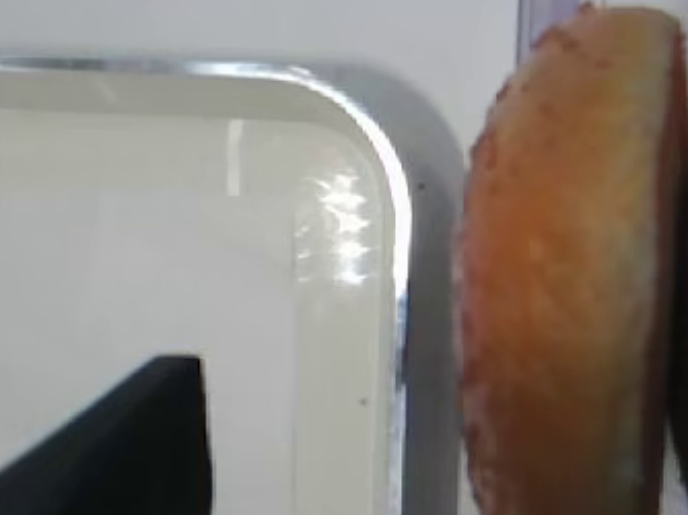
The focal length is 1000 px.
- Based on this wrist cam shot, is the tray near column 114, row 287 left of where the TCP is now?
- yes
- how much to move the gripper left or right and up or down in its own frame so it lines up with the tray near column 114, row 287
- left: 7.9 centimeters / down: 3.0 centimeters
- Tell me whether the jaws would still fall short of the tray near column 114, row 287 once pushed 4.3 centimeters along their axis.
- yes
